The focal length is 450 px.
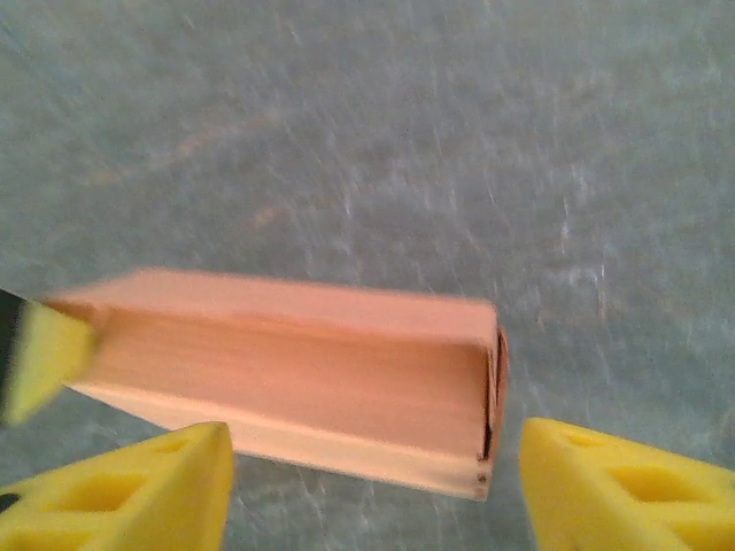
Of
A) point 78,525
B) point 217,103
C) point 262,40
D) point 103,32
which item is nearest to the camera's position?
point 78,525

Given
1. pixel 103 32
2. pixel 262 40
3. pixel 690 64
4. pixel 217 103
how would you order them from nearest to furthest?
pixel 690 64 < pixel 217 103 < pixel 262 40 < pixel 103 32

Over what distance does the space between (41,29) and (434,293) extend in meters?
0.59

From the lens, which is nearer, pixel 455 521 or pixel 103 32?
pixel 455 521

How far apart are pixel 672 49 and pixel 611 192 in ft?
0.44

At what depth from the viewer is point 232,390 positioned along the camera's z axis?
0.14 m

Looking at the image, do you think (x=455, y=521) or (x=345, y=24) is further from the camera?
(x=345, y=24)

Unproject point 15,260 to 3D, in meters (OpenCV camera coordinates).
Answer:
(-0.277, -0.009, 0.345)

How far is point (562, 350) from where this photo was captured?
0.23 meters

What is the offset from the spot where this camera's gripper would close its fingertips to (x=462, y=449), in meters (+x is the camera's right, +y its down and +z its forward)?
(0.026, 0.016, 0.036)

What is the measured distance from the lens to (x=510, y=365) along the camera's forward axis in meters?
0.23

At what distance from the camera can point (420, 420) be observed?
0.434 ft

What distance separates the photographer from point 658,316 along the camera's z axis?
0.23 metres

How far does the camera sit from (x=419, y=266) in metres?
0.27

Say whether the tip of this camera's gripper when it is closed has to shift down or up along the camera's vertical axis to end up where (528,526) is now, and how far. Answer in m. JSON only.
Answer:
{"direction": "down", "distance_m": 0.076}

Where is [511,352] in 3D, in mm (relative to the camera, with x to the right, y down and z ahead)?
(72, 42, 233)

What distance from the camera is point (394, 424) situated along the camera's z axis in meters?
0.13

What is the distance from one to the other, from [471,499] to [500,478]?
1.7 centimetres

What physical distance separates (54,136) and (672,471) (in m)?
0.51

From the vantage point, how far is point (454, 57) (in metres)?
0.35

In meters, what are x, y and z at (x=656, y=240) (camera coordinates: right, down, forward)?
(0.157, -0.017, 0.246)

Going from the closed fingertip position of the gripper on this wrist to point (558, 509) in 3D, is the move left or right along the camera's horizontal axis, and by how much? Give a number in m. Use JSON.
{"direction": "right", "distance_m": 0.032}

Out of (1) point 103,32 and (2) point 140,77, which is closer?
(2) point 140,77

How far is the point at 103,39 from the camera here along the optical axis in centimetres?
48.5

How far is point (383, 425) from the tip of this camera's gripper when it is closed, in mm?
41

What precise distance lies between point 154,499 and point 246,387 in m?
0.08

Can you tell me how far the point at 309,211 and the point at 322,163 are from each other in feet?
0.14
